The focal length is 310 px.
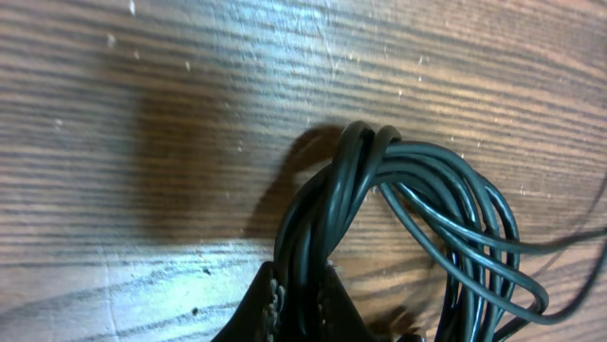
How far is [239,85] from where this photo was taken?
3.82 inches

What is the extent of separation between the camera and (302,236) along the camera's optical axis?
9.1cm

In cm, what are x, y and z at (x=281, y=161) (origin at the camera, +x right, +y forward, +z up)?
(-0.8, 10.7, 0.4)

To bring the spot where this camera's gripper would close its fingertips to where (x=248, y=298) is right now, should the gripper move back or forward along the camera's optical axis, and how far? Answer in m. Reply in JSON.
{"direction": "back", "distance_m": 0.025}

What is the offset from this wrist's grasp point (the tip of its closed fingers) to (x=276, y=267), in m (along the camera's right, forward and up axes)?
(-0.007, -0.007, 0.006)

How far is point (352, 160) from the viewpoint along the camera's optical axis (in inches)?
3.64

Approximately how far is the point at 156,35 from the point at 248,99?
0.103 ft

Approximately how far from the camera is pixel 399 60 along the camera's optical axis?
11.1 cm

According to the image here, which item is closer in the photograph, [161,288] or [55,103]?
[55,103]

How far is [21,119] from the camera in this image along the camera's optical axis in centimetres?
8.3

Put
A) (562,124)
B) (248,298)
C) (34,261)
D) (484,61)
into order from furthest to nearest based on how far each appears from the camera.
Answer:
1. (562,124)
2. (484,61)
3. (34,261)
4. (248,298)

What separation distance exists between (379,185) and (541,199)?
0.098 metres

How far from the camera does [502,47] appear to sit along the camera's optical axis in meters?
0.122

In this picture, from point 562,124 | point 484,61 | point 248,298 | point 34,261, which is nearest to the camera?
point 248,298

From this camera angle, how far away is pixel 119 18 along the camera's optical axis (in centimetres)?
8.4

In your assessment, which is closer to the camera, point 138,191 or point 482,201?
point 138,191

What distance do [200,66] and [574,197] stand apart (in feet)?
0.621

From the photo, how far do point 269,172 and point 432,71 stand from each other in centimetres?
7.2

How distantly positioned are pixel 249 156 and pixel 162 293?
0.188 feet

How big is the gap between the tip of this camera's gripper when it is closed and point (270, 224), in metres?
0.025

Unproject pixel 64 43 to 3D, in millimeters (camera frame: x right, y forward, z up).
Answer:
(-64, 81, 34)

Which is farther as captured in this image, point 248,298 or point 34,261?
point 34,261

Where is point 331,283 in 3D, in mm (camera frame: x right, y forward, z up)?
(7, 78, -28)

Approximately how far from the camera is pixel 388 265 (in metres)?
0.134

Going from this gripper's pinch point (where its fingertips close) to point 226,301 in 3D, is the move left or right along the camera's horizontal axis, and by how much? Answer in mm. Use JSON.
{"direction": "left", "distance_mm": 28}

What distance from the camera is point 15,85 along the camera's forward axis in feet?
0.265

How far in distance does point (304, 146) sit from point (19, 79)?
8.2 cm
